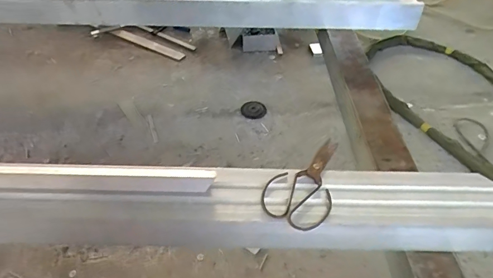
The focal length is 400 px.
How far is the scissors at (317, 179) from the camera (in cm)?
62.1
